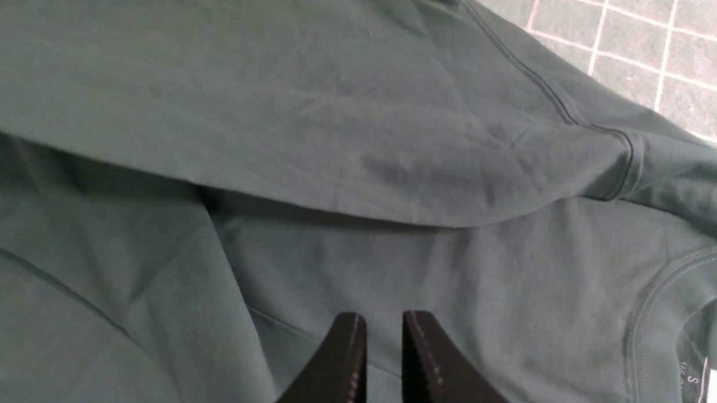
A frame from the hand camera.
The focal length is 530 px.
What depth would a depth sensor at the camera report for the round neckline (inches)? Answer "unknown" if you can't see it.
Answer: 12.2 inches
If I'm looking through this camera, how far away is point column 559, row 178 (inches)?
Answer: 13.0 inches
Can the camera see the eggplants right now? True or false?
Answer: false
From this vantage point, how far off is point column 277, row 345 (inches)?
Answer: 11.9 inches
